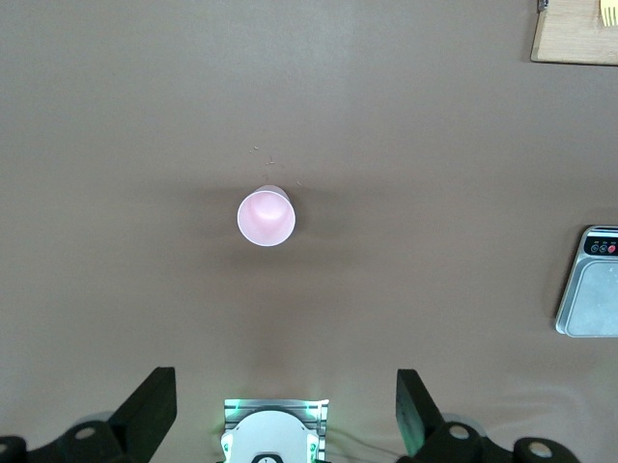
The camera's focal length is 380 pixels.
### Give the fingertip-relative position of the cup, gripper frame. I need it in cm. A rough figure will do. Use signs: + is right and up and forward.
(-6, +6, +39)

